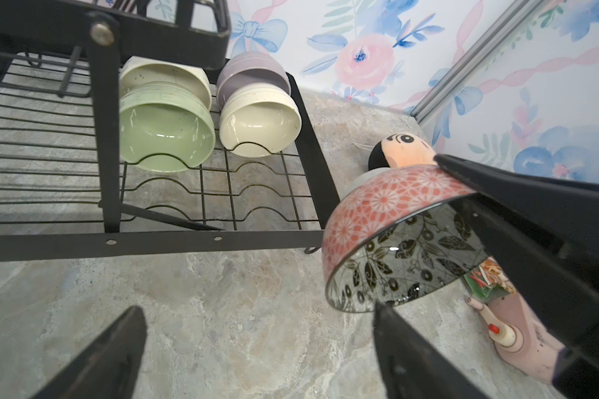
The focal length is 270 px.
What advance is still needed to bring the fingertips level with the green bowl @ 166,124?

255 mm.

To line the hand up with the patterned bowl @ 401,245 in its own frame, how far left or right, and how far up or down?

Right 110 mm and down 60 mm.

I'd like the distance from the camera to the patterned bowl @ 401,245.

210 mm.

